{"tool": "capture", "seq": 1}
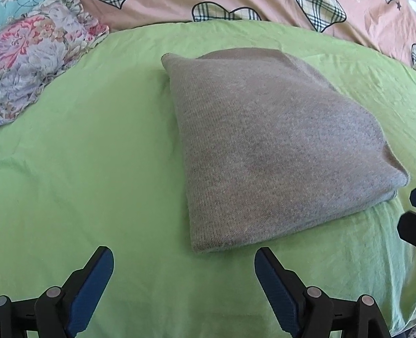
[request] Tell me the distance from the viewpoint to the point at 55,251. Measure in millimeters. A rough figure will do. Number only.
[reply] 132
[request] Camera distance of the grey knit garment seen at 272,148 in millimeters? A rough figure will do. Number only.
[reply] 145
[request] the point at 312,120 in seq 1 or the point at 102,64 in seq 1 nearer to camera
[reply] point at 312,120 in seq 1
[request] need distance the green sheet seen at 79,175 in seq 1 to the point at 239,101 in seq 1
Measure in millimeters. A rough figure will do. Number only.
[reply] 169
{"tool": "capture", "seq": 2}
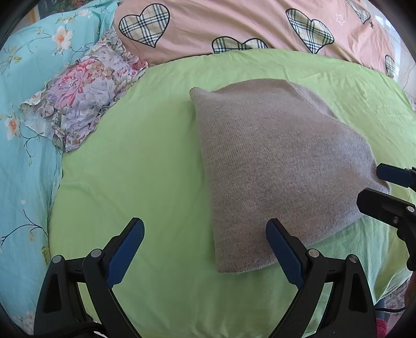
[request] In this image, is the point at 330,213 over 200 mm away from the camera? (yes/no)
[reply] no
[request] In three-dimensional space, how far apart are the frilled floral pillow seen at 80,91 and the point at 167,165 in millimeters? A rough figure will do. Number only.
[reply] 379
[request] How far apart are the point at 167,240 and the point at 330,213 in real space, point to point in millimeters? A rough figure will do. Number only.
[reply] 168
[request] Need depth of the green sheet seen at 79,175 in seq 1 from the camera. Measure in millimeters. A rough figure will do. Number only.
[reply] 185
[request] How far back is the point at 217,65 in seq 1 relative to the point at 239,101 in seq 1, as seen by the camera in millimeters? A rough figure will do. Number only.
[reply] 43
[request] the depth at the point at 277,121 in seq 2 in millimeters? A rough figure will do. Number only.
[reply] 159
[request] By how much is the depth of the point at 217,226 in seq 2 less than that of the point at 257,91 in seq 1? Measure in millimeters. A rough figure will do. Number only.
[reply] 38
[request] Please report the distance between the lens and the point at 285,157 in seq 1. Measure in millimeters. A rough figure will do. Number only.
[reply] 141
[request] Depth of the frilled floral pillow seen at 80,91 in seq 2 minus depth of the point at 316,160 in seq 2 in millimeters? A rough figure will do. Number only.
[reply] 176
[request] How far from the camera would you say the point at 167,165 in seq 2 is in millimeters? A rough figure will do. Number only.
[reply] 230
